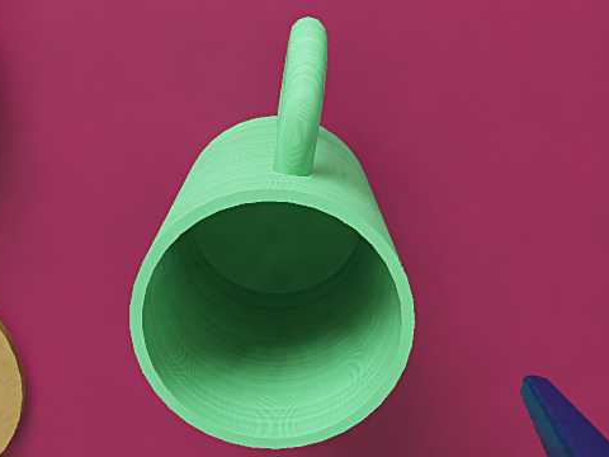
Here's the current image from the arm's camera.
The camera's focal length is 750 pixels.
From the look of it, the mug seen at (274, 279) is 283 mm from the camera.
In the comparison between the point at (562, 28) and the point at (138, 348), the closer to the camera is the point at (138, 348).
The distance between the lens and the point at (178, 386) is 195 mm.
As for the point at (211, 203) and the point at (103, 53), the farther away is the point at (103, 53).
The range offset of the point at (329, 119) beyond the point at (204, 395) is 67 mm.
